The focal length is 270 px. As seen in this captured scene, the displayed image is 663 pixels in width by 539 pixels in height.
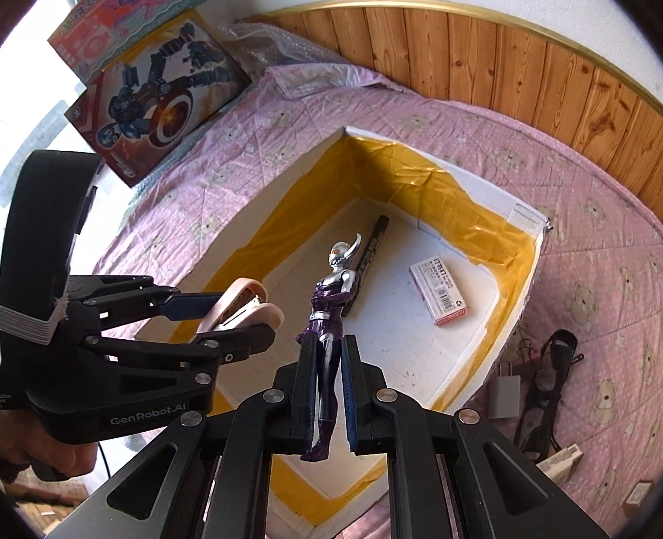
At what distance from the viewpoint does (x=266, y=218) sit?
262mm

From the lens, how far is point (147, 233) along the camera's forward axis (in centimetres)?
45.3

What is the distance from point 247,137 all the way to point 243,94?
0.207 metres

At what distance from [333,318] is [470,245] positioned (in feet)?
0.724

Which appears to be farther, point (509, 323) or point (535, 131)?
point (535, 131)

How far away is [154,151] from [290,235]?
55.5cm

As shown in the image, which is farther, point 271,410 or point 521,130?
point 521,130

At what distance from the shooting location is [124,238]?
1.523ft

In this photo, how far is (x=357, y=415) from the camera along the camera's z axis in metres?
0.069

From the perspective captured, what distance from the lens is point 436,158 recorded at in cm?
21.8

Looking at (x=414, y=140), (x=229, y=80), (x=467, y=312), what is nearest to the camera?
(x=467, y=312)

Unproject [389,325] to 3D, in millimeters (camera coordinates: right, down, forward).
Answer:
(62, 59, 278)

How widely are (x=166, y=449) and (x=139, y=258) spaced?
506 mm

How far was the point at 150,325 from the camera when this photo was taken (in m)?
0.204

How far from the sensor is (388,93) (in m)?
0.502

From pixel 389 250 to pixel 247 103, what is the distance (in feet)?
1.758

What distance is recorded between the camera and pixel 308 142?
1.519 ft

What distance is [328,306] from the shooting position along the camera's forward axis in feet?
0.401

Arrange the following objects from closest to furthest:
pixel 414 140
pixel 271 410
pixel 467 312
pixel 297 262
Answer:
pixel 271 410, pixel 467 312, pixel 297 262, pixel 414 140

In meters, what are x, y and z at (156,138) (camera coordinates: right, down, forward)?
(-0.454, -0.346, 0.532)

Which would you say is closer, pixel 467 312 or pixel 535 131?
pixel 467 312

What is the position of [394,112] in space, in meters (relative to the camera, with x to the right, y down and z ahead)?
(0.126, -0.311, 0.460)

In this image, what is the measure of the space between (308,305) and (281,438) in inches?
9.65
